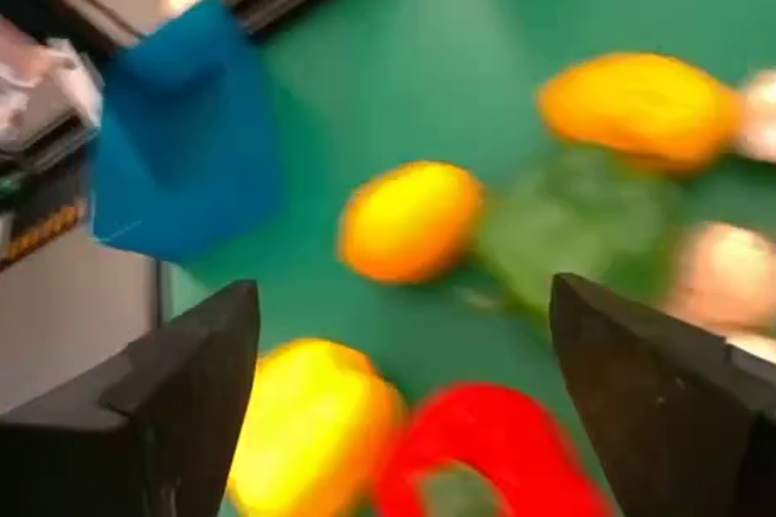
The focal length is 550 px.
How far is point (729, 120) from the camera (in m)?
0.235
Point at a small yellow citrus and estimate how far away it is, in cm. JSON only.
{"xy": [413, 211], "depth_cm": 27.1}
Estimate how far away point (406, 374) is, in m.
0.284
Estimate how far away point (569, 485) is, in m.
0.183
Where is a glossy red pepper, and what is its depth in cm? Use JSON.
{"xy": [483, 430], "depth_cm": 18.9}
